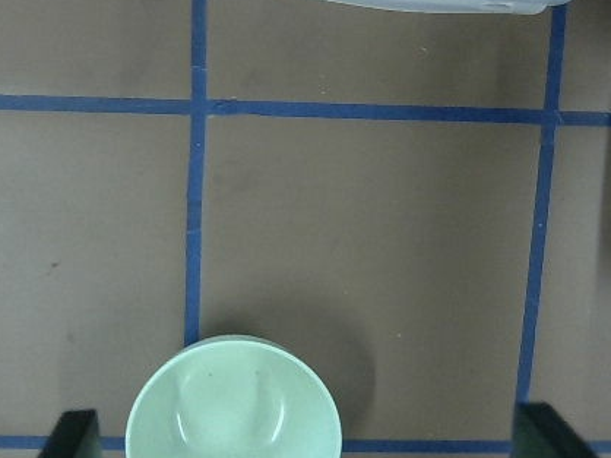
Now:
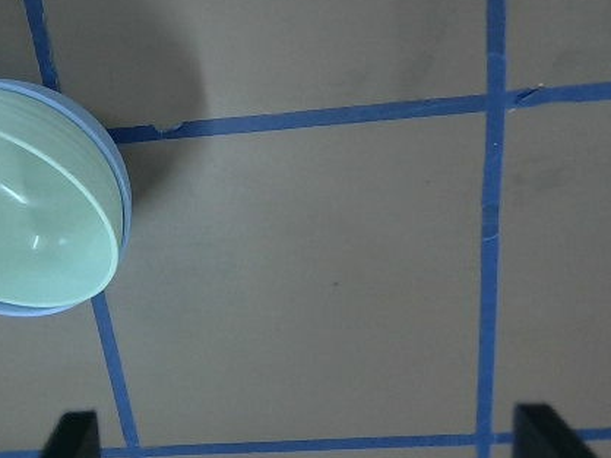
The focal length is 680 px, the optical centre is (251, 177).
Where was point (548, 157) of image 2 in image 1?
[241, 161]
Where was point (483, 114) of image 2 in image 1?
[188, 117]
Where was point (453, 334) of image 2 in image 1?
[160, 326]
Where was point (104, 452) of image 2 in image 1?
out of view
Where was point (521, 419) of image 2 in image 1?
on the gripper
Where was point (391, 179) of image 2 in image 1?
[109, 166]
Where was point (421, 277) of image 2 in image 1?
[132, 265]
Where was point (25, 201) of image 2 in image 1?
out of view
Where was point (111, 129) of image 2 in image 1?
out of view
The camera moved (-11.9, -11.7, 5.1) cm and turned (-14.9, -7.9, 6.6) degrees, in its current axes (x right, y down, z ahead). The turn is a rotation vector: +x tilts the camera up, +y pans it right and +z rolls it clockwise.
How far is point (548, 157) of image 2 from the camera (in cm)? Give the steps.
In image 1: (241, 161)
Lens distortion: small
With the camera's turn undone = (241, 161) rotated by (14.9, 7.9, -6.6) degrees = (325, -26)
Shift in x = 325 - 548 = -223 px
Pixels from centre = 325 - 251 = 74 px
Depth = (focal length * move right - pixels from centre * move ahead) / shift = (680 * (-11.9) - 74 * 5.1) / (-223) = (-8092 - 377.4) / (-223) = -8469.4 / (-223) = 38.0 cm
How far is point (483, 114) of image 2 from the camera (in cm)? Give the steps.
In image 1: (188, 117)
Lens distortion: small
With the camera's turn undone = (188, 117) rotated by (14.9, 7.9, -6.6) degrees = (264, -66)
Shift in x = 264 - 483 = -219 px
Pixels from centre = 264 - 251 = 13 px
Depth = (focal length * move right - pixels from centre * move ahead) / shift = (680 * (-11.9) - 13 * 5.1) / (-219) = (-8092 - 66.3) / (-219) = -8158.3 / (-219) = 37.3 cm
